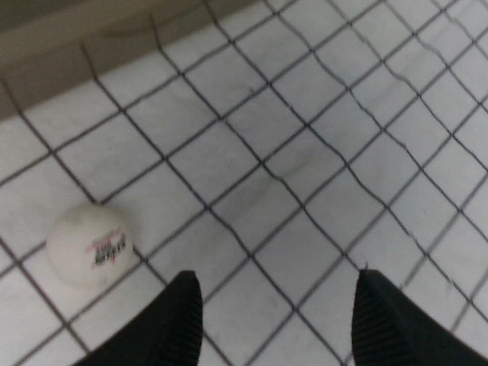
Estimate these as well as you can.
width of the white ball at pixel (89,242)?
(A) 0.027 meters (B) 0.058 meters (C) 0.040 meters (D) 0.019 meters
(C)
